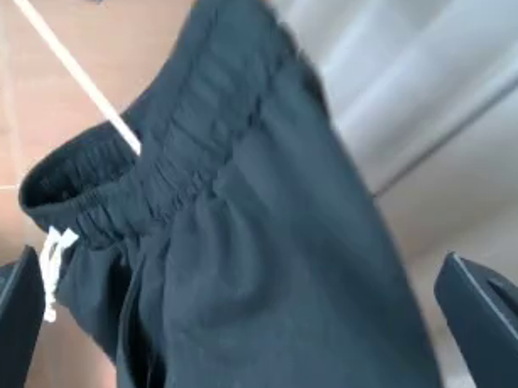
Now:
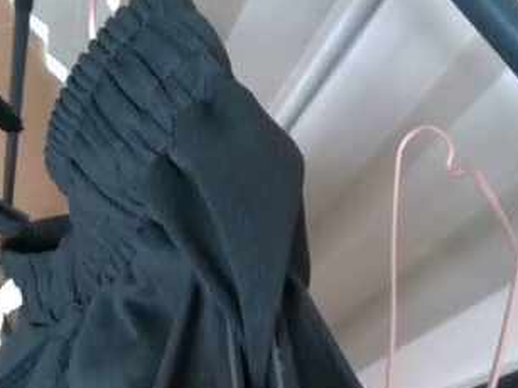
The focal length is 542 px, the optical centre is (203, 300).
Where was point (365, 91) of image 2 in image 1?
out of view
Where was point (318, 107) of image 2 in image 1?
out of view
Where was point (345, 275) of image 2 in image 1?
out of view
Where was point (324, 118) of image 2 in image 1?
out of view
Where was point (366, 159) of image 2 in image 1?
out of view
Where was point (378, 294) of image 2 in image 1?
out of view
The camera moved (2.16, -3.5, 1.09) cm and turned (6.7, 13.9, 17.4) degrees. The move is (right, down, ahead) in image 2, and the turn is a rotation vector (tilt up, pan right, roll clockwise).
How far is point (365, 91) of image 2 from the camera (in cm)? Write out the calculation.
Match in image 1: out of view, so can't triangulate
Depth ≈ 86.4 cm
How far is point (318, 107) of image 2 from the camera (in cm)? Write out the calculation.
Match in image 1: out of view, so can't triangulate
Depth ≈ 95.1 cm
